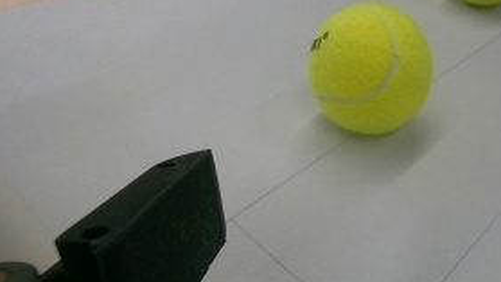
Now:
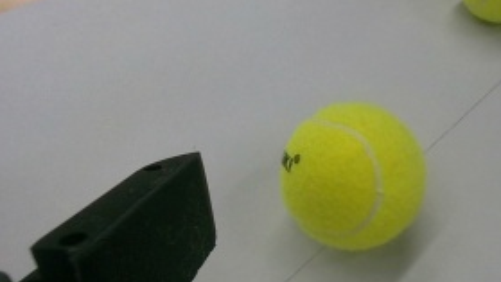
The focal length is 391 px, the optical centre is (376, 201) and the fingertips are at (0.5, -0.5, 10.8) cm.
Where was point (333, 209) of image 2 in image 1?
[356, 68]
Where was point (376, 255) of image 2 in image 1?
[390, 146]
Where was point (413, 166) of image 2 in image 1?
[423, 44]
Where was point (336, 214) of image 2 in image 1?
[359, 73]
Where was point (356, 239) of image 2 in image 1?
[376, 102]
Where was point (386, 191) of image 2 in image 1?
[402, 54]
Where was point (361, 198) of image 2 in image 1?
[381, 57]
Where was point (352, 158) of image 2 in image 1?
[373, 25]
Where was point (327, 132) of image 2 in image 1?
[351, 11]
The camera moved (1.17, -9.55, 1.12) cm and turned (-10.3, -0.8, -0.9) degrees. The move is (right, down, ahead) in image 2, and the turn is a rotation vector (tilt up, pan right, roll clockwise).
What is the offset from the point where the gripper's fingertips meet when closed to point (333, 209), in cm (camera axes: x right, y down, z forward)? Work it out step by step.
Same point in image 1: (356, 68)
Lens distortion: small
Corrected for the turn = (356, 68) rotated by (10.3, 0.8, 0.9) degrees = (363, -17)
Parallax in y = -17 - 209 = -226 px
Pixels from centre = -17 - 201 = -218 px
Depth = (focal length * move down - pixels from centre * move ahead) / parallax = (391 * (-9.55) - (-218) * 1.12) / (-226) = (-3734.05 - (-244.16)) / (-226) = -3489.89 / (-226) = 15.4 cm
Right of the camera = (x - centre x) * depth / focal length = (333 - 376) * 15.4 / 391 = -1.7 cm
Down from the camera = (y - centre y) * depth / focal length = (209 - 201) * 15.4 / 391 = 0.3 cm
From the fingertips = (right, down, depth) - fingertips = (-1.7, 0.3, 15.4) - (0.5, -0.5, 10.8) = (-2.2, 0.8, 4.6) cm
Would the fingertips close on that exact spot? no
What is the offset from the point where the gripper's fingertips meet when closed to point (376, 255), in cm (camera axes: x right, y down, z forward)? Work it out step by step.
Same point in image 1: (390, 146)
Lens distortion: small
Corrected for the turn = (390, 146) rotated by (10.3, 0.8, 0.9) degrees = (398, 72)
Parallax in y = 72 - 255 = -183 px
Pixels from centre = 72 - 201 = -129 px
Depth = (focal length * move down - pixels from centre * move ahead) / parallax = (391 * (-9.55) - (-129) * 1.12) / (-183) = (-3734.05 - (-144.48)) / (-183) = -3589.57 / (-183) = 19.6 cm
Right of the camera = (x - centre x) * depth / focal length = (376 - 376) * 19.6 / 391 = 0.0 cm
Down from the camera = (y - centre y) * depth / focal length = (255 - 201) * 19.6 / 391 = 2.7 cm
From the fingertips = (right, down, depth) - fingertips = (0.0, 2.7, 19.6) - (0.5, -0.5, 10.8) = (-0.5, 3.2, 8.8) cm
Would the fingertips close on that exact spot? no
